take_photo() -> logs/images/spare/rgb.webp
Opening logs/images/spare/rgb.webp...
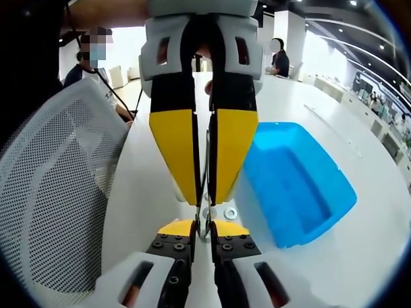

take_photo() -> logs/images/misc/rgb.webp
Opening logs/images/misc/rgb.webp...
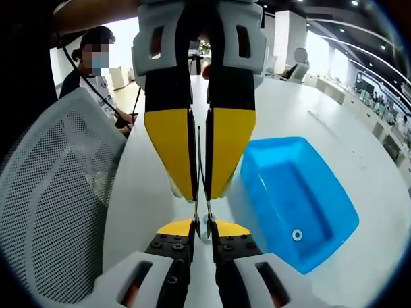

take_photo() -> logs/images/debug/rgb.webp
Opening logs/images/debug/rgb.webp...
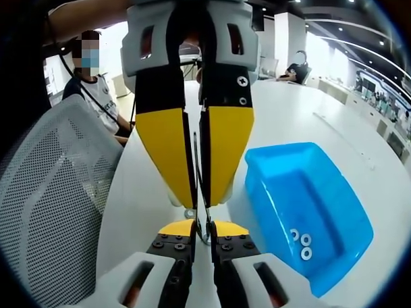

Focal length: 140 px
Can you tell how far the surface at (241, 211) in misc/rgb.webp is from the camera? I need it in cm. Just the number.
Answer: 16.4
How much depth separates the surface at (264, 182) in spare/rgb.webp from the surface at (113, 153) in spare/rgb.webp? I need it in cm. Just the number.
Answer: 9.0
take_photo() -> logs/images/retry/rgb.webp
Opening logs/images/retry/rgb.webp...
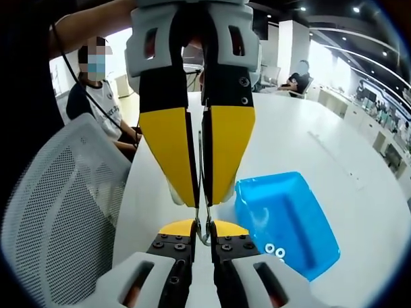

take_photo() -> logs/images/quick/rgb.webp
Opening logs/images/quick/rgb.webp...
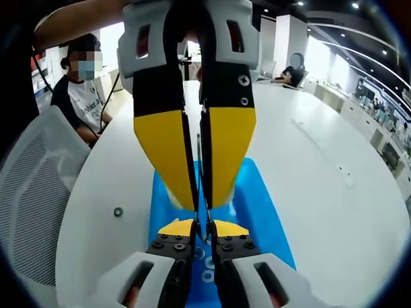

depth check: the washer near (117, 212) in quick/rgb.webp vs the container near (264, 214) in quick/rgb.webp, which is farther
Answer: washer
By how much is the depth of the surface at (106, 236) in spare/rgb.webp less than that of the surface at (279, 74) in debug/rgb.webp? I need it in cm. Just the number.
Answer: 275.2
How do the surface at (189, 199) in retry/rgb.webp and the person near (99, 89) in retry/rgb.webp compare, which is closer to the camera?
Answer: surface at (189, 199) in retry/rgb.webp
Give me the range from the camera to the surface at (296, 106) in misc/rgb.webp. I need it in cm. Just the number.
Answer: 43.0
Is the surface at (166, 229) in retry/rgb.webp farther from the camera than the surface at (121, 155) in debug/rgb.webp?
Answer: No.
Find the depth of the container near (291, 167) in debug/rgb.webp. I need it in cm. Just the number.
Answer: 18.3
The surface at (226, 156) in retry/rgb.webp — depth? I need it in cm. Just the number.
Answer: 6.2
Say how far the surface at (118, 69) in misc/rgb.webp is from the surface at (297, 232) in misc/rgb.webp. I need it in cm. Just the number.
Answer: 436.9
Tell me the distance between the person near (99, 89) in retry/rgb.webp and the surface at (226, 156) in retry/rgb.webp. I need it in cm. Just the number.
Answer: 89.2
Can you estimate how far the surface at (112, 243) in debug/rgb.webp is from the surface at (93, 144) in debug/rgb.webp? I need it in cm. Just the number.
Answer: 17.3
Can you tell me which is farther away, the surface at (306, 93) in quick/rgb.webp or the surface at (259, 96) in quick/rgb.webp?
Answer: surface at (306, 93) in quick/rgb.webp
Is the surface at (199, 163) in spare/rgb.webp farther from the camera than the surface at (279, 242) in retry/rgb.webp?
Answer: No.
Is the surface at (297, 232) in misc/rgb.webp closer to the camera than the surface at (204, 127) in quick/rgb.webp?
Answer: No.
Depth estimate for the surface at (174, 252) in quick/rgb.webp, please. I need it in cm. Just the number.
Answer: 6.1
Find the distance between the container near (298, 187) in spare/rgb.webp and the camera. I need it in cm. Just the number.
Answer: 17.2
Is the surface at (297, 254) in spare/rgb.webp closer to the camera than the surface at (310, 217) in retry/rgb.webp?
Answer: Yes.
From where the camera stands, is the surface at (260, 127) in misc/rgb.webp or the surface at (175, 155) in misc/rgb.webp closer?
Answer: surface at (175, 155) in misc/rgb.webp
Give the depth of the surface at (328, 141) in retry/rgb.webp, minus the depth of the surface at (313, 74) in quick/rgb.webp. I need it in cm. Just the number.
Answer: -222.0
